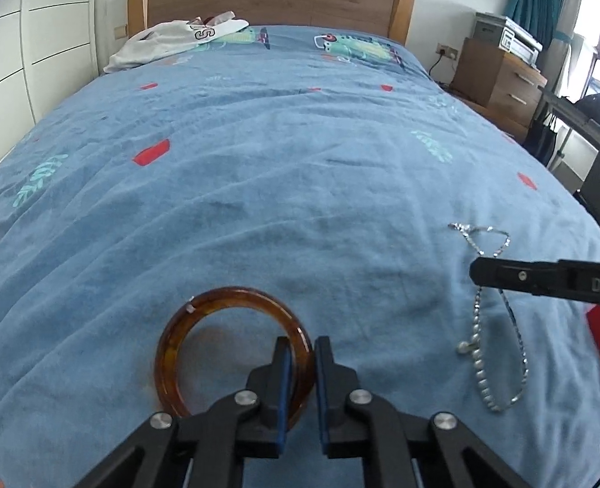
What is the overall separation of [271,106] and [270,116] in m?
0.044

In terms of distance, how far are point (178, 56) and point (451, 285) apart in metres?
1.048

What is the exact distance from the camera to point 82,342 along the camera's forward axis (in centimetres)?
11.0

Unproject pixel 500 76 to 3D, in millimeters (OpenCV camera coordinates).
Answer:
(1145, -1017, 1061)

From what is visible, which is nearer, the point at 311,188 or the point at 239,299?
the point at 239,299

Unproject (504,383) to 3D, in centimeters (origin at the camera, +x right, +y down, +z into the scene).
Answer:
(12.5, 8.1, 11.7)

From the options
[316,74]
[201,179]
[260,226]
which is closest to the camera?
[260,226]

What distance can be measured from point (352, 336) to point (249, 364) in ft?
0.178

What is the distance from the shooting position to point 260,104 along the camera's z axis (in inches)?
13.68

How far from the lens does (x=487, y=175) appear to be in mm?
309

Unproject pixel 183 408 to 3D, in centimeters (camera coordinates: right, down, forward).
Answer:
(-5.3, 7.2, 9.9)

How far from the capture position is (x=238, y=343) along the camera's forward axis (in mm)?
128

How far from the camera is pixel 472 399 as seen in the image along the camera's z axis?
11.2cm

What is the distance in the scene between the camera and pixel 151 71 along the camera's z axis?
604 millimetres

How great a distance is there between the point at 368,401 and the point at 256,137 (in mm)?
261

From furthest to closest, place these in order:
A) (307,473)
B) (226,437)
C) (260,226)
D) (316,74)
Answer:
(316,74) > (260,226) > (307,473) > (226,437)

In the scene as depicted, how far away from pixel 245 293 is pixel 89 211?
15.9cm

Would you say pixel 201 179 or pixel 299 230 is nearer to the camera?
pixel 299 230

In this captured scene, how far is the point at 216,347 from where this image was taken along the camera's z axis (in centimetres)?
12.5

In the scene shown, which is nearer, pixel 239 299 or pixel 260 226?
pixel 239 299

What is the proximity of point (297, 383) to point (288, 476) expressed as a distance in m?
0.045

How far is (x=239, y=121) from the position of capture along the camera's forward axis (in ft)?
0.975

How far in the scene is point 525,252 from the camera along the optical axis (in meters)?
0.202
